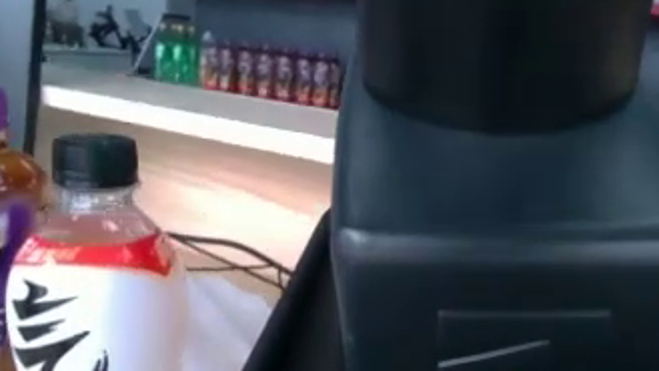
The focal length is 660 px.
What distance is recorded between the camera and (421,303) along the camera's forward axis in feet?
0.19

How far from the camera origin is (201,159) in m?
0.67

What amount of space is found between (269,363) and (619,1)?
60mm

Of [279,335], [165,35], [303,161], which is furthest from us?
[165,35]

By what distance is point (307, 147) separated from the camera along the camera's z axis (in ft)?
1.58

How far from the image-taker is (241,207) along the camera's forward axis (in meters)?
0.66

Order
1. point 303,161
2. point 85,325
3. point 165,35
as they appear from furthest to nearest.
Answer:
point 165,35, point 303,161, point 85,325

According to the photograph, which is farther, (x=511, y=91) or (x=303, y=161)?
(x=303, y=161)

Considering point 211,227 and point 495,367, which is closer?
point 495,367

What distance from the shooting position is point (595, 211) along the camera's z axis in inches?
2.21

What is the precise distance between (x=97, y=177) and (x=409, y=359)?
20.6 cm

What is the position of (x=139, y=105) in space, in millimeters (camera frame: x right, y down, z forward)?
(-152, -64, 569)

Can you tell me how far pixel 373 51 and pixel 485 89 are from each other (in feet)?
0.04

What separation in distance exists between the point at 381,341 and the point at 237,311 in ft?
1.03

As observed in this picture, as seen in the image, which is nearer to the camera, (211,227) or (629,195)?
(629,195)

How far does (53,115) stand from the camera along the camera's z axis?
2.271 feet

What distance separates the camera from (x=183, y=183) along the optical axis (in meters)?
0.69

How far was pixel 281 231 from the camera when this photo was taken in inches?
24.94

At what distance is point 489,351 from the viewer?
6.2cm

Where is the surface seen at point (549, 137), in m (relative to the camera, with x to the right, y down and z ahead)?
(0.022, -0.005, 0.064)

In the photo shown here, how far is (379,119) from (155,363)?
21.4cm

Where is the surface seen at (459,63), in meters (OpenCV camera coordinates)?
(0.012, -0.011, 0.061)

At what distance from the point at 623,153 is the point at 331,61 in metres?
1.89
